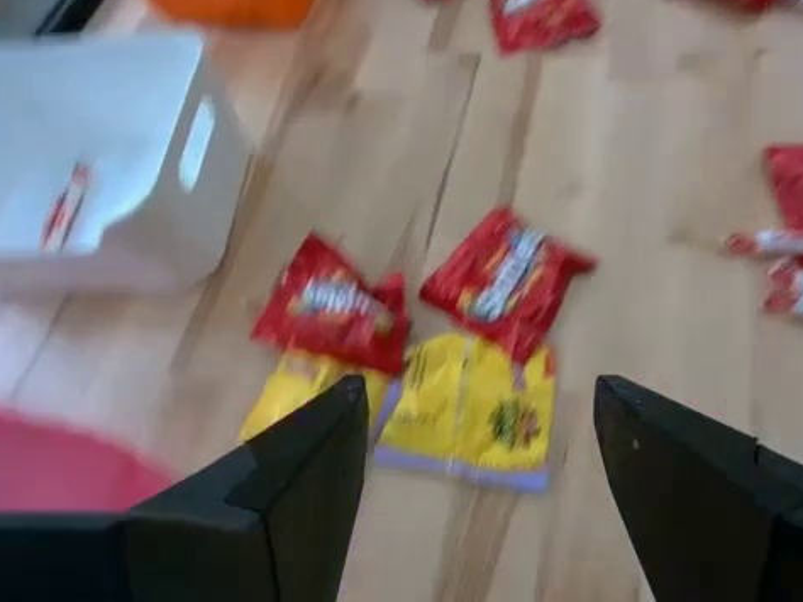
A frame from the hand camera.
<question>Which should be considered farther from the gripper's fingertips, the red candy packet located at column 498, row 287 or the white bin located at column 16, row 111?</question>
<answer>the white bin</answer>
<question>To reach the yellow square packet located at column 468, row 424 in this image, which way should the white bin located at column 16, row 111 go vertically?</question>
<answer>down</answer>
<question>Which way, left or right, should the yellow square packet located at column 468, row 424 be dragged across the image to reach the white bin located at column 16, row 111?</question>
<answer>left</answer>
